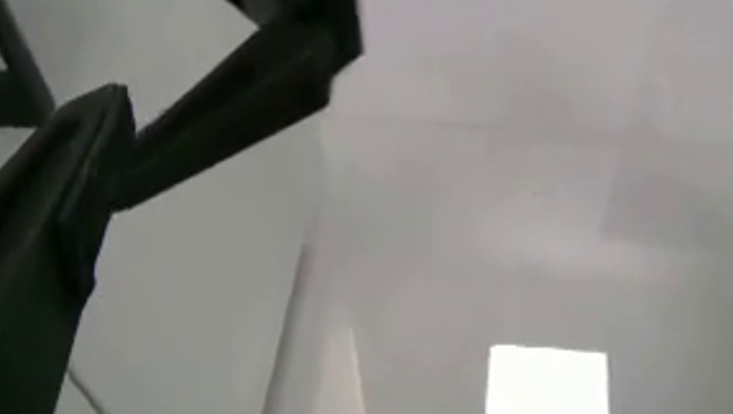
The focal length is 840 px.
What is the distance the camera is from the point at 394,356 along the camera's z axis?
863 mm

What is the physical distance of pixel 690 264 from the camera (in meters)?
0.88

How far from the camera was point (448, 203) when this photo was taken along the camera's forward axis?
937 mm

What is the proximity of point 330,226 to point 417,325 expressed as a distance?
0.15m

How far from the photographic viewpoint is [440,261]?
90.6 centimetres

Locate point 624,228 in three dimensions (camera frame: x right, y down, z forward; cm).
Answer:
(28.1, 2.3, 90.7)

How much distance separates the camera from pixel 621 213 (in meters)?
0.92

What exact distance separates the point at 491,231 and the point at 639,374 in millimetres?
215

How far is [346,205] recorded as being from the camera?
951 mm

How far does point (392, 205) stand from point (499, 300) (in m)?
0.16

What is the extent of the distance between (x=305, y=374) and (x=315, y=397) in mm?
27

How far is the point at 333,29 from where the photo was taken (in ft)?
0.80

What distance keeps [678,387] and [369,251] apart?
1.125 feet

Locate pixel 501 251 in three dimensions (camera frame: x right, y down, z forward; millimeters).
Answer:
(147, 47, 907)

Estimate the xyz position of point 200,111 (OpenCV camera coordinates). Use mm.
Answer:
(-47, -28, 240)

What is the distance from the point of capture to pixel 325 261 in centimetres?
92.4

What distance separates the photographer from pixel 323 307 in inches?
35.43

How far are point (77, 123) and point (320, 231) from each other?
82.8 centimetres
